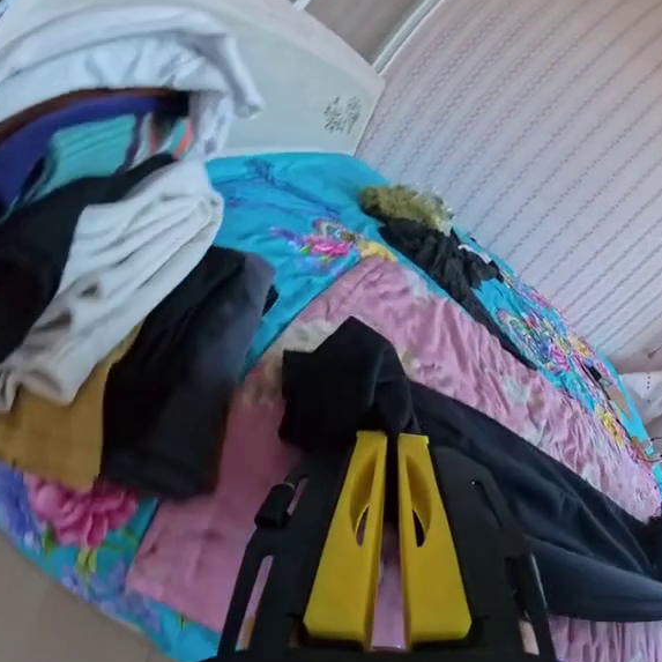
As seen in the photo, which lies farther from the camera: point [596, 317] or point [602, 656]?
point [596, 317]
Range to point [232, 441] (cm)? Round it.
36
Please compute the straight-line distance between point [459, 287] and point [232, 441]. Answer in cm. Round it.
99
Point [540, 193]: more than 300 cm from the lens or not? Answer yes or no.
no
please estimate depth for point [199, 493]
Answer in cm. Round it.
29
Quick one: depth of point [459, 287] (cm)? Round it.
112
